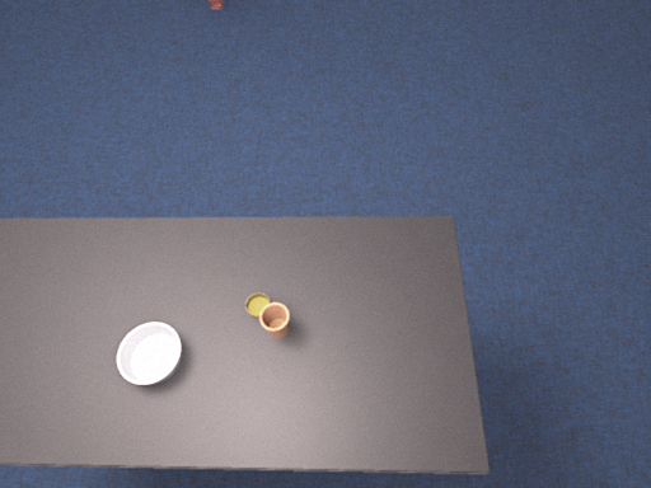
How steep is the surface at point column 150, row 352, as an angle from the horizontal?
0°

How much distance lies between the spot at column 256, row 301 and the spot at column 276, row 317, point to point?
70 mm

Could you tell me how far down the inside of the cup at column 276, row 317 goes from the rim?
71 mm

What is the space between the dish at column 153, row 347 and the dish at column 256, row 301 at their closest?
164 mm

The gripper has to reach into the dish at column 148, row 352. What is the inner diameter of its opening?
132 mm

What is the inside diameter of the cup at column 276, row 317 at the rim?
58 mm

